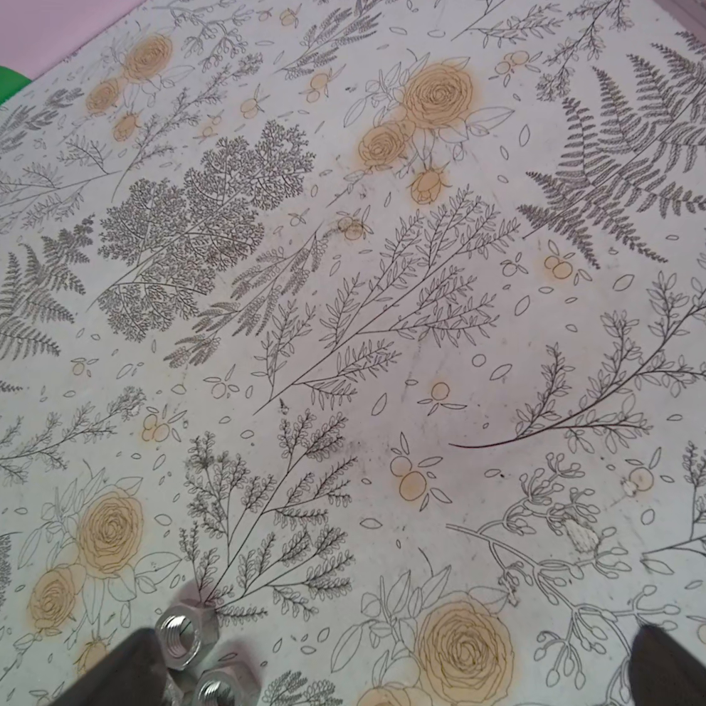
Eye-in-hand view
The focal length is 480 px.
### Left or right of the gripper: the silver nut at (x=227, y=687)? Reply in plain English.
Left, as far as I can tell.

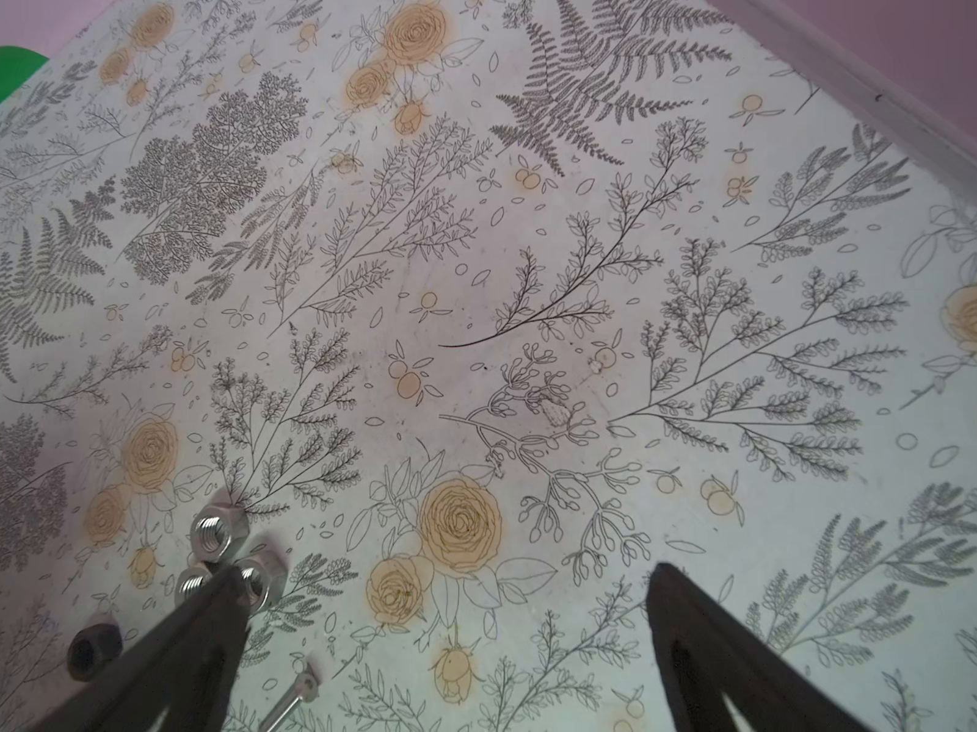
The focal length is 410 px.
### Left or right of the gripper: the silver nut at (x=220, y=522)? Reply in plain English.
Left, as far as I can tell.

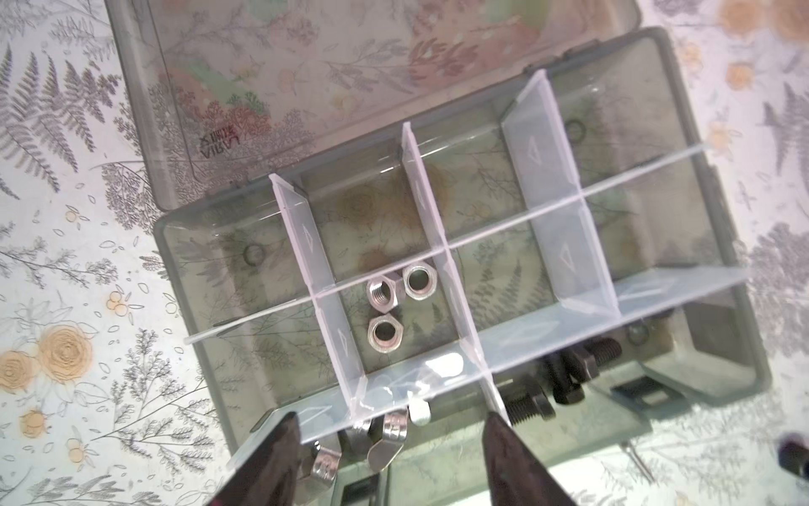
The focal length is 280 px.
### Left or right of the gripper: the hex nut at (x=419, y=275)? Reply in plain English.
Right, as far as I can tell.

